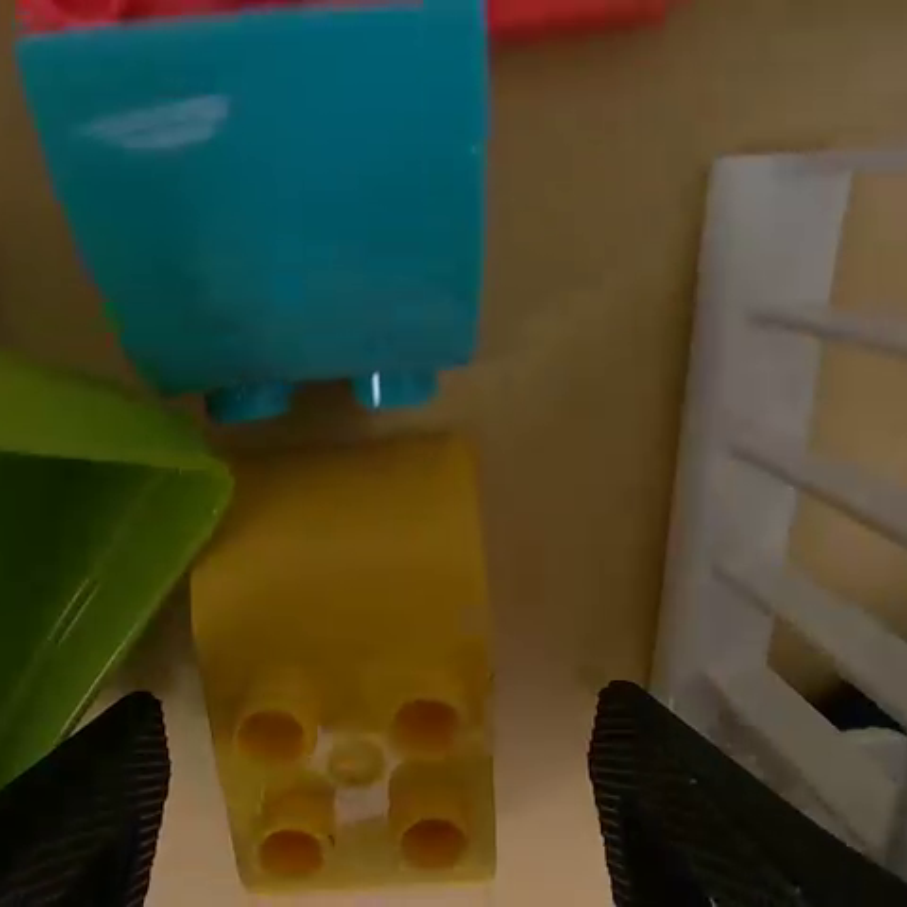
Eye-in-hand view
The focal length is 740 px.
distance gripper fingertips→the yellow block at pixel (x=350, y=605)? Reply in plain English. Something like 1.0 inches.
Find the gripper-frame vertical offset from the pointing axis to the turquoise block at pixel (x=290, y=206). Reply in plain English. Shift 2.6 inches up to line up.
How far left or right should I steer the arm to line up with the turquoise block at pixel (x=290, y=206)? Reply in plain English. Something like 0.3 inches to the left.
